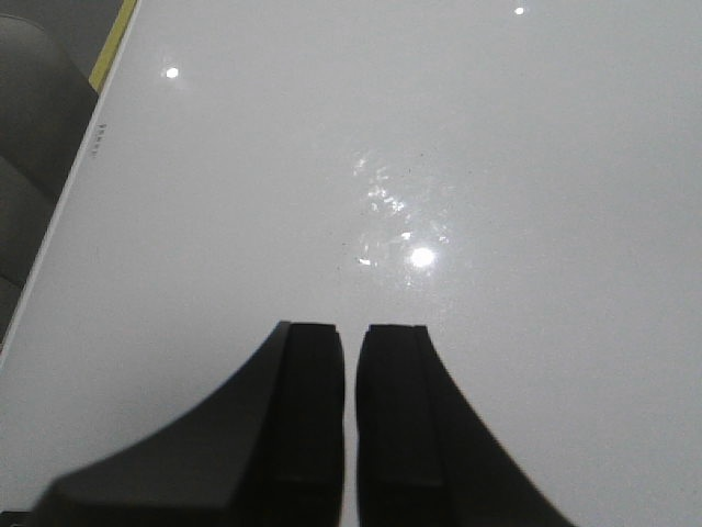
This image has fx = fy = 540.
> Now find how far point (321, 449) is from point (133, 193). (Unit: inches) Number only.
17.5
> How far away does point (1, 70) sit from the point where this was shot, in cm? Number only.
61.5
